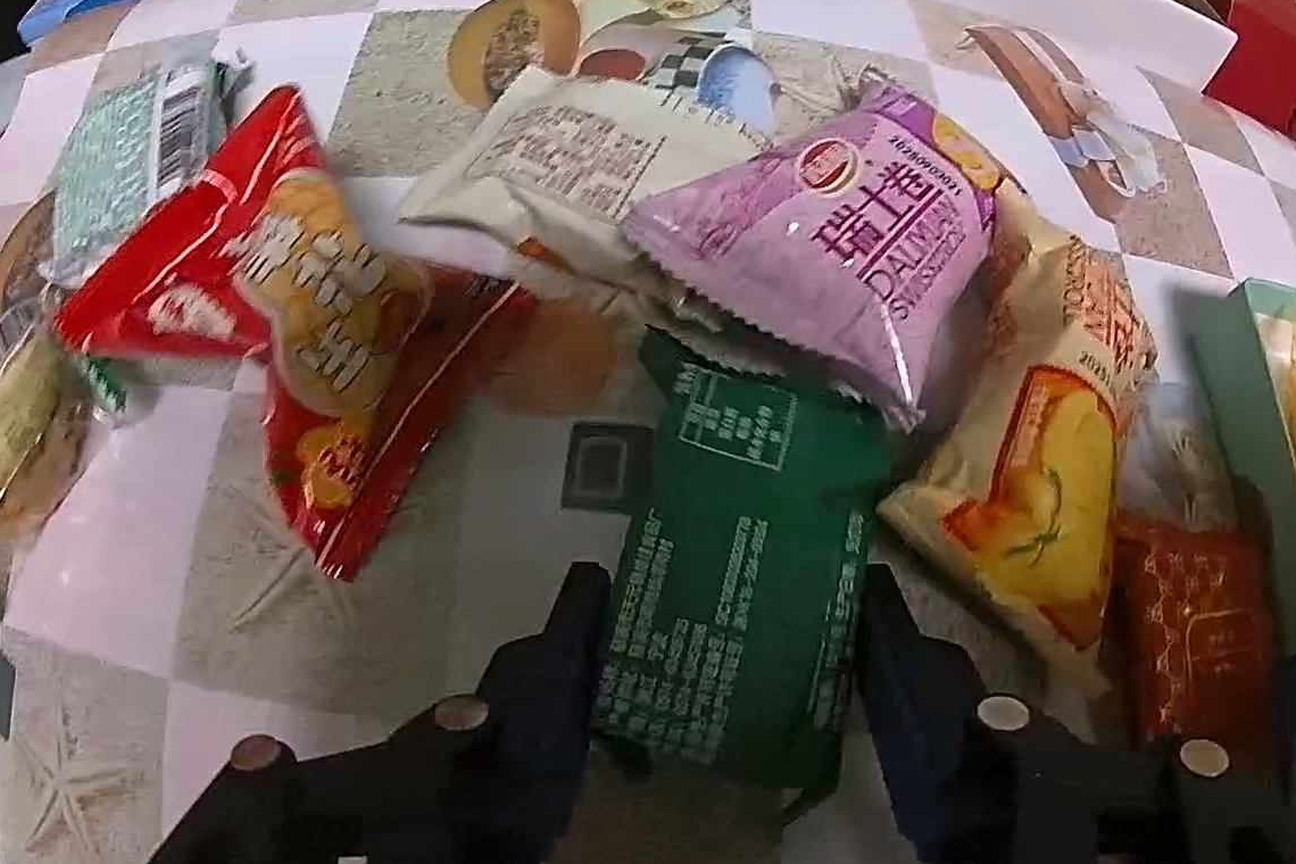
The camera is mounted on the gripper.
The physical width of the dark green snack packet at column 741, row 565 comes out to 4 cm.
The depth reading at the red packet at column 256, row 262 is 9 cm.
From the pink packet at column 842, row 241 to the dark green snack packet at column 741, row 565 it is 6 cm.
